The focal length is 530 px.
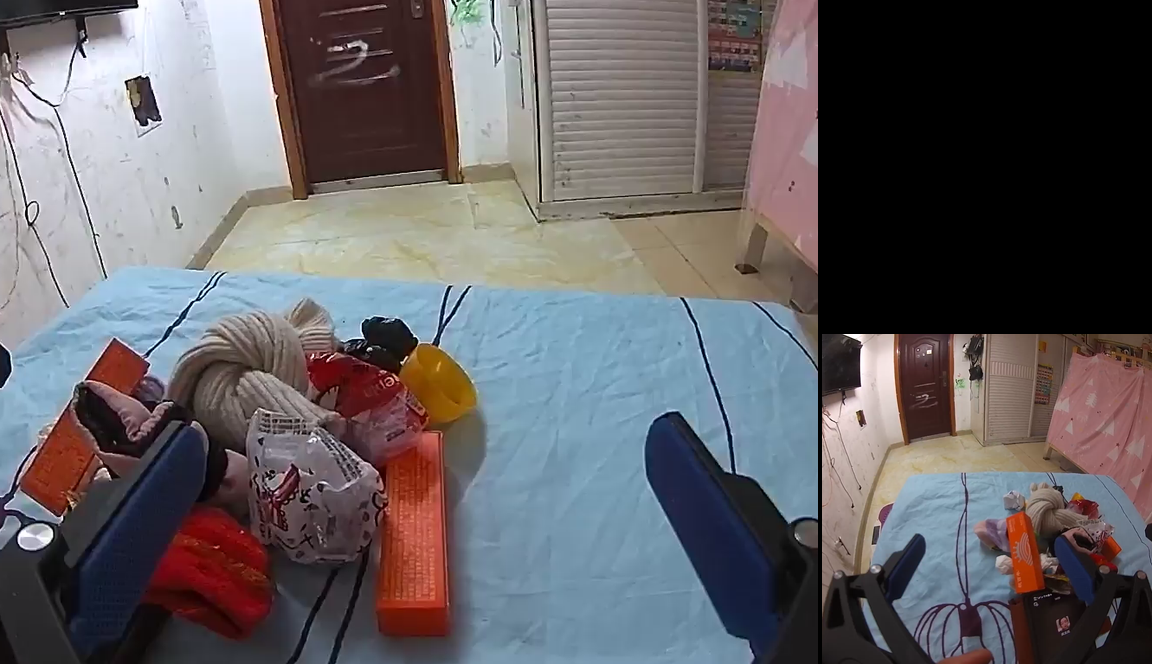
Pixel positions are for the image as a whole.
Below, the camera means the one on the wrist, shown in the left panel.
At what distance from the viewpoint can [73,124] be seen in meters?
1.280

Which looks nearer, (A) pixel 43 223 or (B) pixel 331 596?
(B) pixel 331 596

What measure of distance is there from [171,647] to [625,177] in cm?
232.3

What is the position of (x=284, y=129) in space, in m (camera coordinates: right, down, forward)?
(-0.650, -1.036, 2.567)

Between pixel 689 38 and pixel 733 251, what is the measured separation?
90.5 cm

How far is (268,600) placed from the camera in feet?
0.538

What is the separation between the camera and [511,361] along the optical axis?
31.0cm

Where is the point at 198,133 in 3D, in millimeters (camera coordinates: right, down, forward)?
(-983, -897, 2202)

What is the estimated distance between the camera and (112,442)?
0.168 meters

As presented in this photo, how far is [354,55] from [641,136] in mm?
1443

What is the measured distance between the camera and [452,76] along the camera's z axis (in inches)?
95.02

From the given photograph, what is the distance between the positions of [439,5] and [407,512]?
258.3 centimetres

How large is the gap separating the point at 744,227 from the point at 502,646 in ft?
6.383

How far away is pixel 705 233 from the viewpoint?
1962 mm

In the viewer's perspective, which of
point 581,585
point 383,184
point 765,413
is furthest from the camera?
point 383,184

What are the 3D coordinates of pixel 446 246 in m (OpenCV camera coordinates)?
(0.149, -0.341, 2.115)

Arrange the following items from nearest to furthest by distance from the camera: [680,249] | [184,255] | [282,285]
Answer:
[282,285] → [680,249] → [184,255]

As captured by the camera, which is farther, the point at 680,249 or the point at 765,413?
the point at 680,249

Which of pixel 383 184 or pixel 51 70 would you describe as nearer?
pixel 51 70

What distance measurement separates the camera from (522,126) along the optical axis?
7.166 feet

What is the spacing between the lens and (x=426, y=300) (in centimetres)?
37.3

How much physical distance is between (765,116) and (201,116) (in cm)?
235.0

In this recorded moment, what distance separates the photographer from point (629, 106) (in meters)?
1.909
